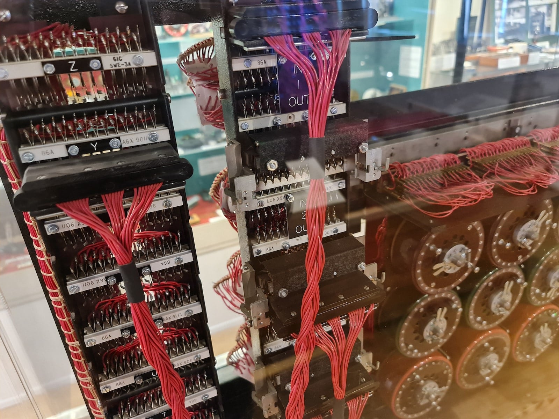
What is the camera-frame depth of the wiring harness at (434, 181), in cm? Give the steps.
Opposite edges: (401, 200), (491, 182)
Actual span across the view ≈ 13.5 cm
Span in the image = √((491 − 401)² + (200 − 182)²) = 92 px
Focal length ≈ 400 px
Distance from the camera = focal length × actual span ÷ span in the image = 400 × 13.5 ÷ 92 = 58.7 cm
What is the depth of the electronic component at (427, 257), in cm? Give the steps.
Opposite edges: (381, 250), (482, 250)
Actual span across the view ≈ 15.2 cm
Span in the image = 482 − 381 = 101 px
Distance from the camera = focal length × actual span ÷ span in the image = 400 × 15.2 ÷ 101 = 60.2 cm
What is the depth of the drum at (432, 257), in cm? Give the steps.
Opposite edges: (391, 257), (480, 257)
Actual span across the view ≈ 13.2 cm
Span in the image = 480 − 391 = 89 px
Distance from the camera = focal length × actual span ÷ span in the image = 400 × 13.2 ÷ 89 = 59.3 cm
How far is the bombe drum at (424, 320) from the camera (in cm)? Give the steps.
Opposite edges: (399, 352), (458, 295)
Actual span across the view ≈ 13.7 cm
Span in the image = √((458 − 399)² + (352 − 295)²) = 82 px
Distance from the camera = focal length × actual span ÷ span in the image = 400 × 13.7 ÷ 82 = 66.8 cm
